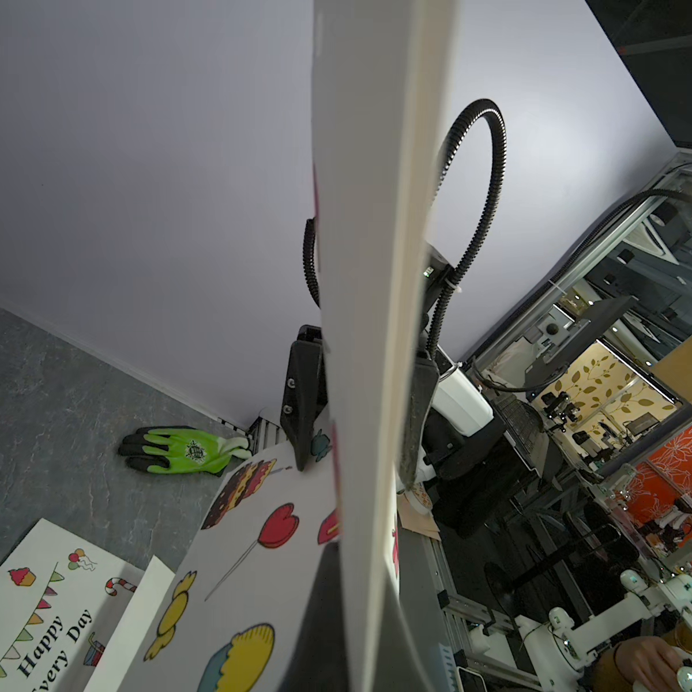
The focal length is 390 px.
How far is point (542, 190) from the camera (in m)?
0.702
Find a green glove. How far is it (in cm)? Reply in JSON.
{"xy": [161, 450], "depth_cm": 64.7}
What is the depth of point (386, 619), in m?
0.070
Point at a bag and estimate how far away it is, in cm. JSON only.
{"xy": [30, 632], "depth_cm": 40.7}
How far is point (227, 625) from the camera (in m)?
0.153
